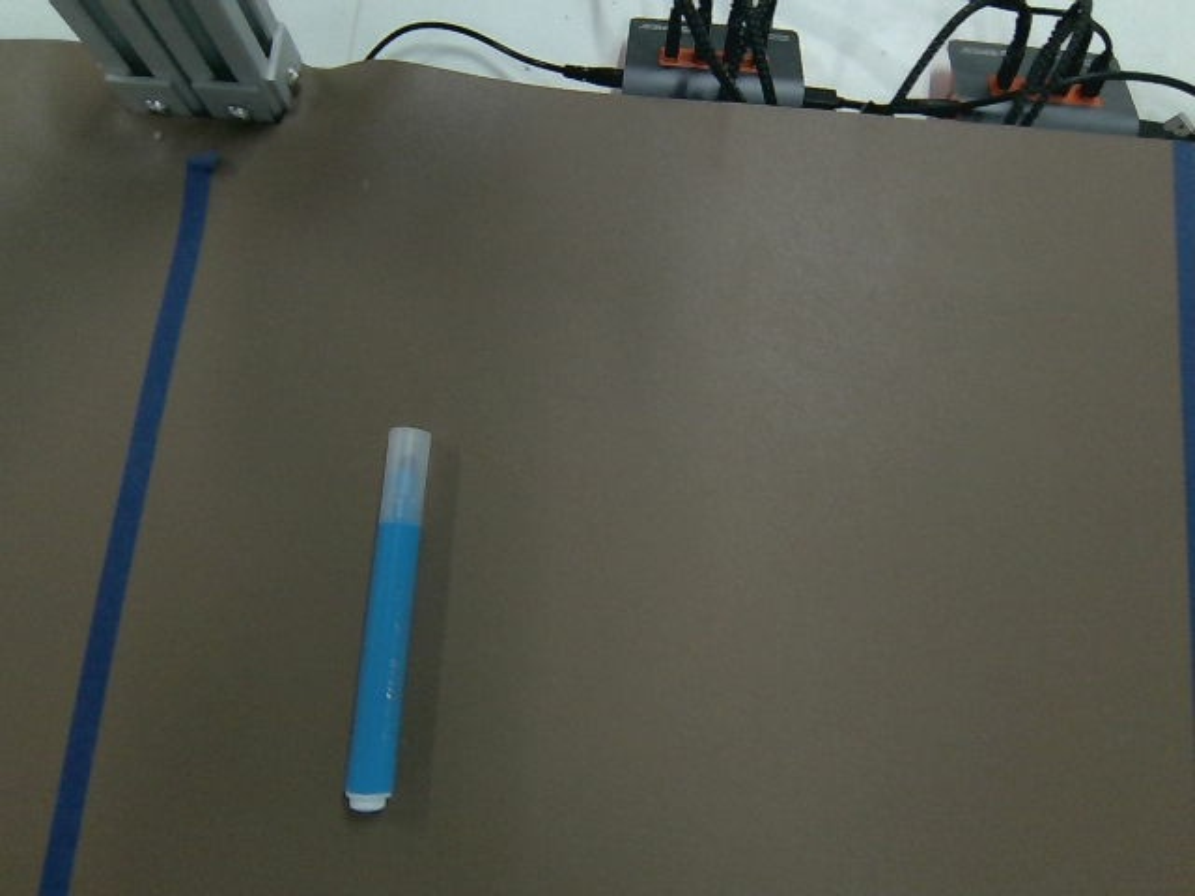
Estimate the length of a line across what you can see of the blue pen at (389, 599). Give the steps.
True size ~ 13.2 cm
Opposite edges: (368, 810), (407, 427)
Apparent size = sqrt((407 - 368)**2 + (810 - 427)**2) = 385 px
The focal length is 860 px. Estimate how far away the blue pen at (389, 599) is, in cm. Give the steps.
Depth = focal length * true size / apparent size = 860 * 13.2 / 385 = 29.5 cm
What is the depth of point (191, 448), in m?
0.325
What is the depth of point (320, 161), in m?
0.352
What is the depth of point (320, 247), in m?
0.344
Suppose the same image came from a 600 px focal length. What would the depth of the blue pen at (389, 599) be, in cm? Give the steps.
Depth = focal length * true size / apparent size = 600 * 13.2 / 385 = 20.6 cm
